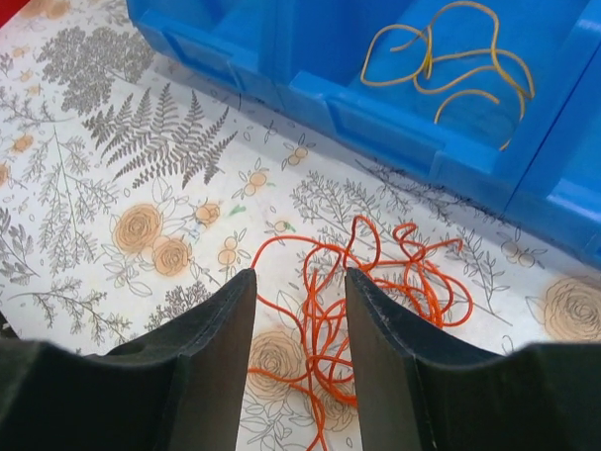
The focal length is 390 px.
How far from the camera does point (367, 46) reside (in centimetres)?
28.6

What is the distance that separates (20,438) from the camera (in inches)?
1.27

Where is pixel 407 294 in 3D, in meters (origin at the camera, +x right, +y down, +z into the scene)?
(0.062, 0.040, 0.224)

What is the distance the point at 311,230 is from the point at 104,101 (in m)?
0.245

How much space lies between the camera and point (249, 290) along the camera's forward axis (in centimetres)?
12.8

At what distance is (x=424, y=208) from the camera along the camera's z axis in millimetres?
244

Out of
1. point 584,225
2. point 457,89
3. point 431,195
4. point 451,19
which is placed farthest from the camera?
point 451,19

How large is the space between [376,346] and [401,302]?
0.481 feet

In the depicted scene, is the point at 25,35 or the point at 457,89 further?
the point at 25,35

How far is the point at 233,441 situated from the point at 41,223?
295 mm

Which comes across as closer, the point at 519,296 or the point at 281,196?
the point at 519,296

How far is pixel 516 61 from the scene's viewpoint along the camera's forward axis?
10.43 inches

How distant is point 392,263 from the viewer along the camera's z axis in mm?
234

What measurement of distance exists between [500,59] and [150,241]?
0.918ft

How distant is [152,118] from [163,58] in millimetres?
69

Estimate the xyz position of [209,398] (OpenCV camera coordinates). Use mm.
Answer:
(-18, 35, 78)

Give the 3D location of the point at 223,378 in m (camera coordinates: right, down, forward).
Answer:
(-0.018, 0.036, 0.090)

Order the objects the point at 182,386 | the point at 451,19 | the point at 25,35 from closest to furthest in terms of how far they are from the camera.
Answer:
the point at 182,386 → the point at 451,19 → the point at 25,35

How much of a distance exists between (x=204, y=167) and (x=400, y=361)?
0.852 ft

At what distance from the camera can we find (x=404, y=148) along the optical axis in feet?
0.715

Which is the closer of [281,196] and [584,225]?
[584,225]

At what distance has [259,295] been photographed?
0.811 feet

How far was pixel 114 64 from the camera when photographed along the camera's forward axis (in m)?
0.376
